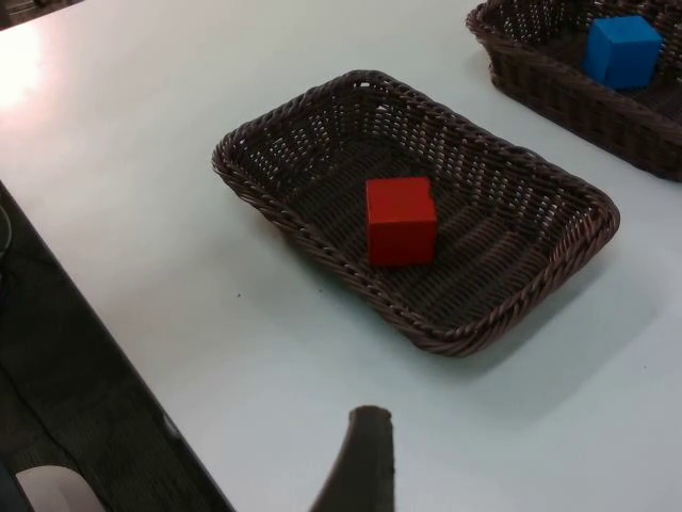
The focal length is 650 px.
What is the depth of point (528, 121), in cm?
64.9
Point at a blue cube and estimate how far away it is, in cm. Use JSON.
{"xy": [623, 45], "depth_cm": 60.5}
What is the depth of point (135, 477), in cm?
123.2
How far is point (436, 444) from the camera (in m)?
0.421
